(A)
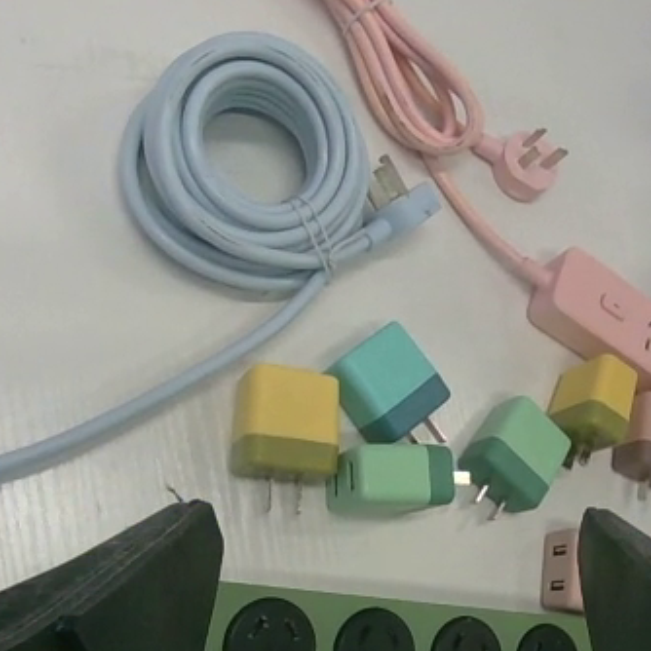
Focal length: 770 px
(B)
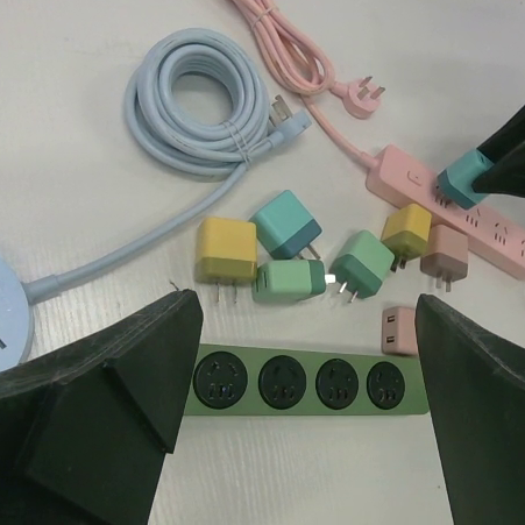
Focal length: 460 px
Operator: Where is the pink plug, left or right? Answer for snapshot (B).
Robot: right
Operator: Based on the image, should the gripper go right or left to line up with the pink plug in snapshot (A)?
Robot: right
